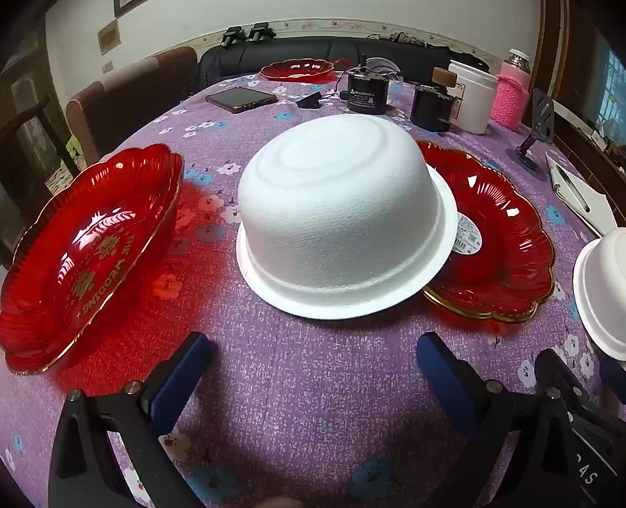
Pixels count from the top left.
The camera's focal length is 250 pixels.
In this image, the depth of the spot at 389,453 is roughly 3 inches.
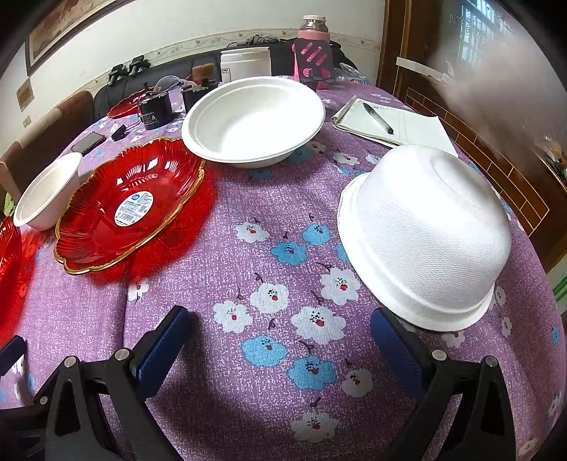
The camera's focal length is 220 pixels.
In this image, the depth of the spot at 119,246 is roughly 6 inches.
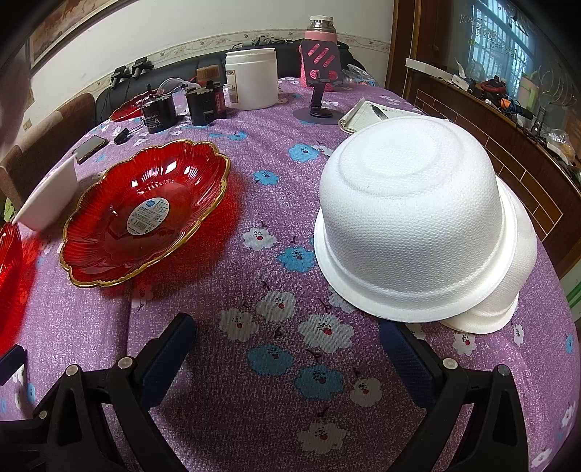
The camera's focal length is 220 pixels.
In this image, the depth of the spot at 161,136 is roughly 11 inches.
